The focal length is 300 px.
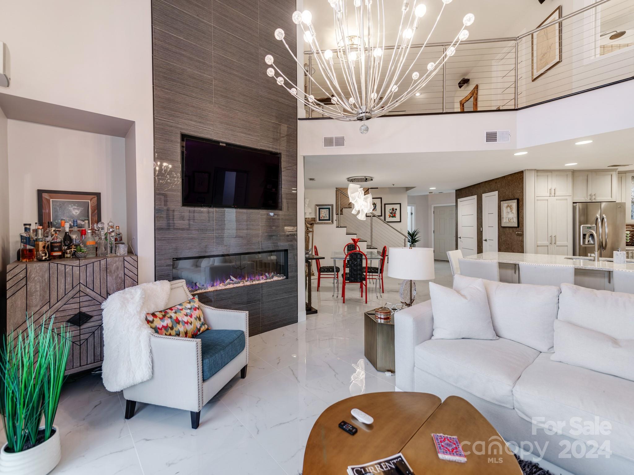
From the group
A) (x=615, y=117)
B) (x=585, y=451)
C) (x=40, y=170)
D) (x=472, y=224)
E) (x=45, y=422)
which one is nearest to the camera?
(x=585, y=451)

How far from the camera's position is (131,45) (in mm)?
2746

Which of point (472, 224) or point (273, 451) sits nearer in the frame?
point (273, 451)

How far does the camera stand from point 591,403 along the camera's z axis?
4.67 feet

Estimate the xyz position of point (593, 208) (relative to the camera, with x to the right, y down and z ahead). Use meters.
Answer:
(5.38, -0.57, 5.90)

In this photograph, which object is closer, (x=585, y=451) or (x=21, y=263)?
(x=585, y=451)

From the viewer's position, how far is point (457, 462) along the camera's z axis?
1104mm

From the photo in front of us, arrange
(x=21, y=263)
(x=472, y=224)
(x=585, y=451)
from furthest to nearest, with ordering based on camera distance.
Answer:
(x=472, y=224)
(x=21, y=263)
(x=585, y=451)

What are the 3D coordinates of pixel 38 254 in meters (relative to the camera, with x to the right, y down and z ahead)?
(-2.09, 0.12, 2.28)

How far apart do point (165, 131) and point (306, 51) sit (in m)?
2.65

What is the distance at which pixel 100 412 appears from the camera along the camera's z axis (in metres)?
2.15

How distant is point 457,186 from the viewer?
828cm

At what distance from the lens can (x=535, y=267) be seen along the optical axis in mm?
3164

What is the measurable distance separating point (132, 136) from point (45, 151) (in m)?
0.74

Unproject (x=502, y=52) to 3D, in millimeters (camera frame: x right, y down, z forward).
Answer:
(3674, -3674, 6000)

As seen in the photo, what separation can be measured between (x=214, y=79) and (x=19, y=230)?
2.30 metres

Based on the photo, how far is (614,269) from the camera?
271 cm

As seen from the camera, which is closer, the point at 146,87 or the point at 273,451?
the point at 273,451

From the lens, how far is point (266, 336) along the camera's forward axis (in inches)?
143

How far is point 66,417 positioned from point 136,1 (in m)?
3.48

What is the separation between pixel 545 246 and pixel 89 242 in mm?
7269

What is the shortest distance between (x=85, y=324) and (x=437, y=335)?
8.91 feet

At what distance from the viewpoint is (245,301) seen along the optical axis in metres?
3.58
